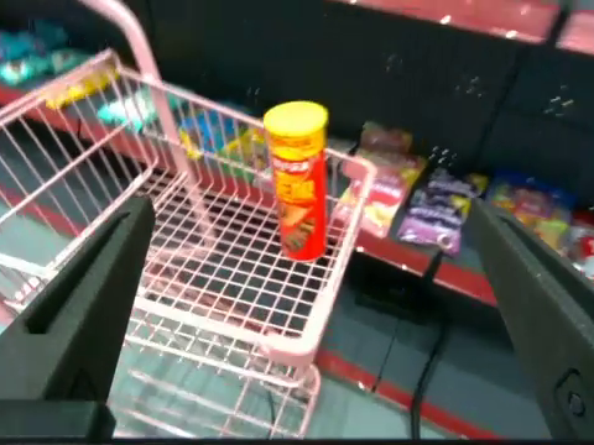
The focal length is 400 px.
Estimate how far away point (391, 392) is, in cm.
97.2
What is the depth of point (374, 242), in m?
0.749
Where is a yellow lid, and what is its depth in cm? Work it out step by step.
Position in the image: (296, 119)
Edges: (264, 119), (327, 119)
Apparent span = 327 − 264 = 63 px
Actual span ≈ 7.0 cm
Depth = focal length × actual span ÷ apparent span = 400 × 7.0 ÷ 63 = 44.4 cm
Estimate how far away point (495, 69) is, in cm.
75.0
